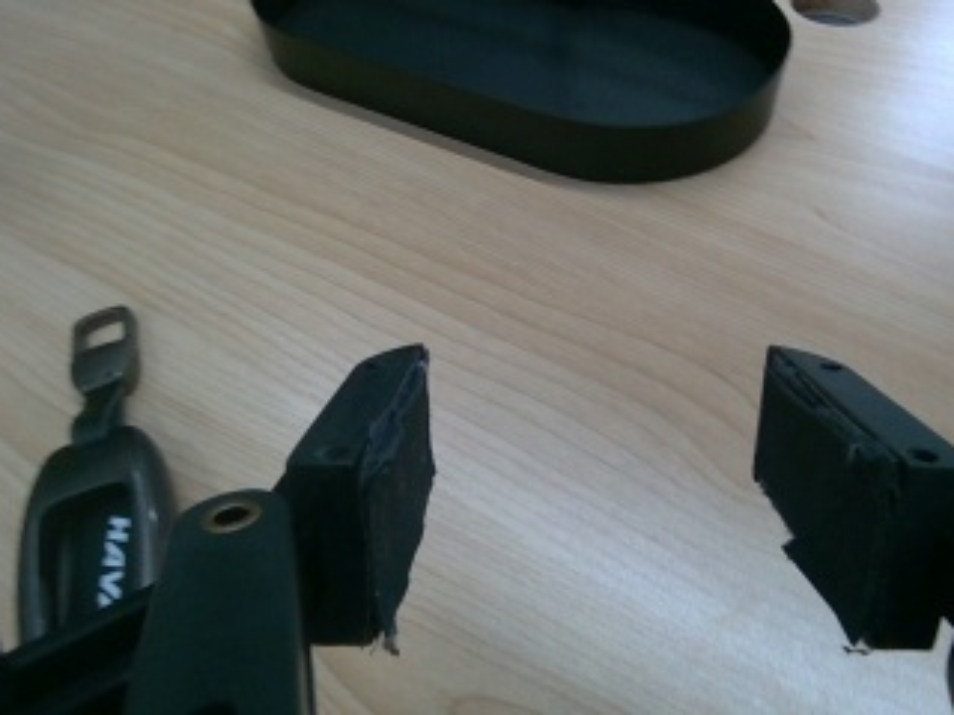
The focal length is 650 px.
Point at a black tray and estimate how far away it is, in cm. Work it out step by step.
Position in the image: (615, 90)
Endpoints: (320, 90), (773, 90)
Apparent span = 773 − 320 = 453 px
Real span ≈ 22.2 cm
Distance = focal length × real span ÷ apparent span = 650 × 22.2 ÷ 453 = 31.9 cm
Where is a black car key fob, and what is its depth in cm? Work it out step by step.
Position in the image: (99, 507)
Endpoints: (43, 469), (167, 486)
Apparent span = √((167 − 43)² + (486 − 469)²) = 125 px
Real span ≈ 3.7 cm
Distance = focal length × real span ÷ apparent span = 650 × 3.7 ÷ 125 = 19.2 cm
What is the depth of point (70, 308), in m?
0.26
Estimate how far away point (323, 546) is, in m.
0.07
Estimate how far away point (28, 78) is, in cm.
35.9
